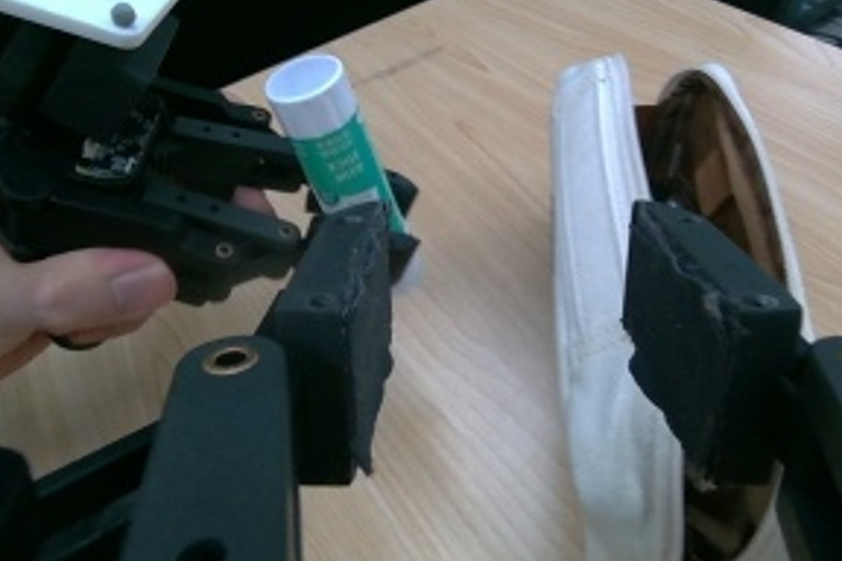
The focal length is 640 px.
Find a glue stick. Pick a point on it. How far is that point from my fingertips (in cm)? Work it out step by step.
Where the fingertips would meet: at (507, 249), depth ≈ 11.2 cm
Glue stick: at (311, 94), depth ≈ 18.8 cm
Ahead = object depth - fingertip depth = 18.8 - 11.2 = 7.6 cm
Right of the fingertips ≈ -5.2 cm
Down from the fingertips ≈ -4.1 cm
Distance = sqrt(ahead^2 + right^2 + down^2) = sqrt(7.6^2 + (-5.2)^2 + (-4.1)^2) = 10.1 cm
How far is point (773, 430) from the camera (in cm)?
7.4
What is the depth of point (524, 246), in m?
0.340
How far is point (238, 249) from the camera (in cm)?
20.2
